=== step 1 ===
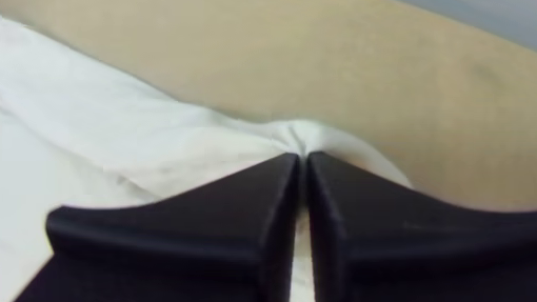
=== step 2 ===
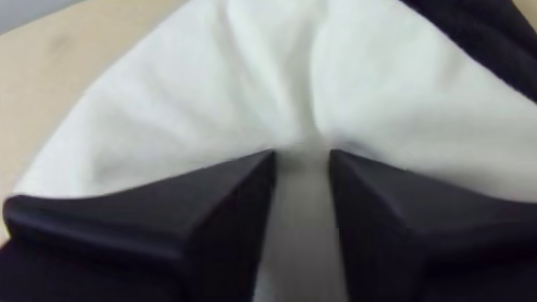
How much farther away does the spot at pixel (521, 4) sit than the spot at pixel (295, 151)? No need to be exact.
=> 2 centimeters
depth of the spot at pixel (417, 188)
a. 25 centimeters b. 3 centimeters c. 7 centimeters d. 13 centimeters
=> c
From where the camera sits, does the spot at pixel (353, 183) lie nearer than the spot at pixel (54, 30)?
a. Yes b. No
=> a
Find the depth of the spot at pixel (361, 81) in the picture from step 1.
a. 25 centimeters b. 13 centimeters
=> a
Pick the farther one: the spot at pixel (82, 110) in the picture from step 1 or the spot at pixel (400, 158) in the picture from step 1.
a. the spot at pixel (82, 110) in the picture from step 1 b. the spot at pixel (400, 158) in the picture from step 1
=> a
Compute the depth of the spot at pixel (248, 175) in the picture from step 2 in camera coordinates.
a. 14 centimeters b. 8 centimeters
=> b
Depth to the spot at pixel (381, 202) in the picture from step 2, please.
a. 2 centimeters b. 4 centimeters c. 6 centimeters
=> c
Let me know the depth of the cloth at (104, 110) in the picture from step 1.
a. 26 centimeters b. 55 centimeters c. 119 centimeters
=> a
